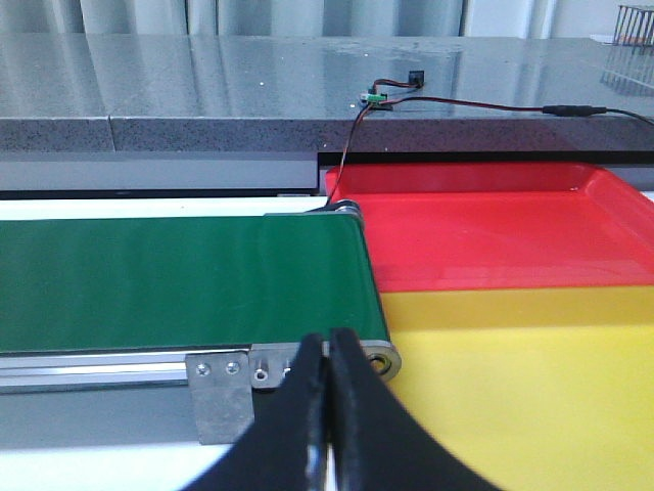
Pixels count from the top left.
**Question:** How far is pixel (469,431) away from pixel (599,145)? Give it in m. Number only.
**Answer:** 0.398

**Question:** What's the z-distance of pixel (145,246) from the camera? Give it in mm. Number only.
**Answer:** 352

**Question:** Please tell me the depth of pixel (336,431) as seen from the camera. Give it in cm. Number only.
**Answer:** 9.1

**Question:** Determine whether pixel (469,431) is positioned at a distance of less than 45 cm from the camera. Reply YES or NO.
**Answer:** YES.

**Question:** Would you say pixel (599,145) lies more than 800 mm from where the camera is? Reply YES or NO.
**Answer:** NO.

